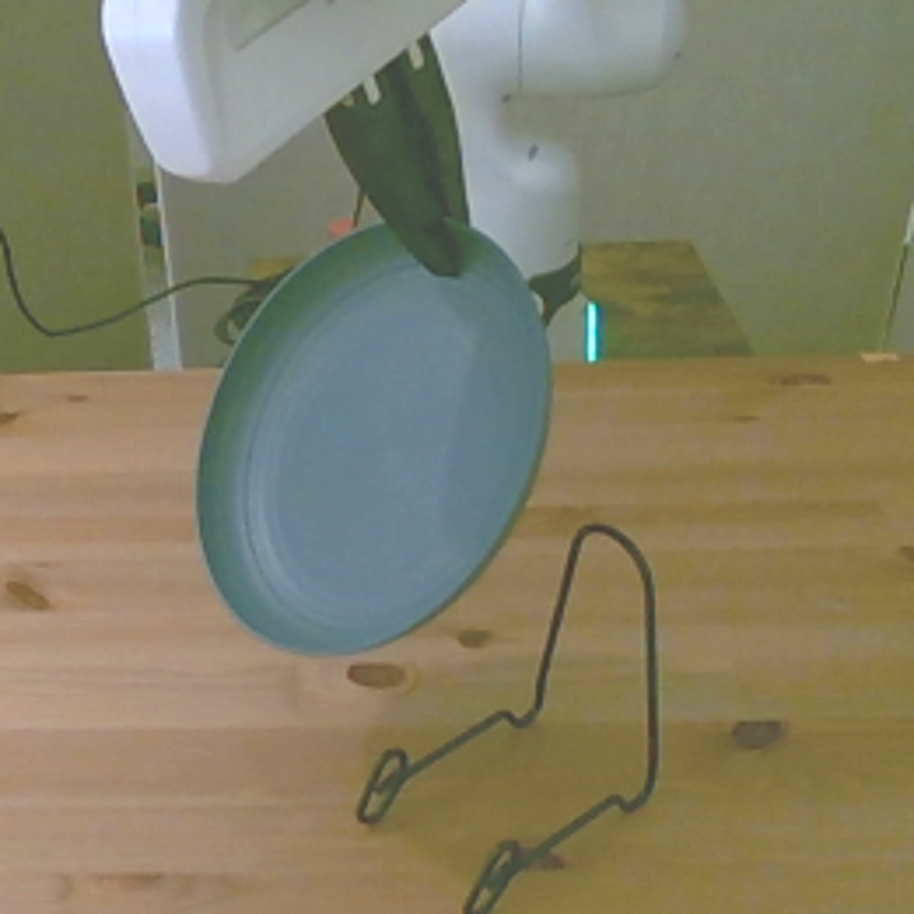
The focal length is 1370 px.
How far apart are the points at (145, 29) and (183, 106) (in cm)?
2.8
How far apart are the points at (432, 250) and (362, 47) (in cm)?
9.5
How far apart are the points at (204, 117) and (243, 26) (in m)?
0.038
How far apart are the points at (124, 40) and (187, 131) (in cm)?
3.8
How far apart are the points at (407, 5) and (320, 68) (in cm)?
5.1
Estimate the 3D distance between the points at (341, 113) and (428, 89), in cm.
4.4
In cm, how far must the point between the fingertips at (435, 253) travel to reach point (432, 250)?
1.6
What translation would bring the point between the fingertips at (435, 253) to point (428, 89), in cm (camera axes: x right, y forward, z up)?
-0.6, -3.8, 6.0
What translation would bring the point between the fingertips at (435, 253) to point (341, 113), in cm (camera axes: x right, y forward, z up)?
-4.2, -5.9, 4.5
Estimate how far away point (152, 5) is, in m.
0.455
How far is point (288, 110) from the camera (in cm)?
50.0
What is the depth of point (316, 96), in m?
0.508
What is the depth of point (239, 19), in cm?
48.1
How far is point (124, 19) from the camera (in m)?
0.468
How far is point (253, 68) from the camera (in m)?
0.486
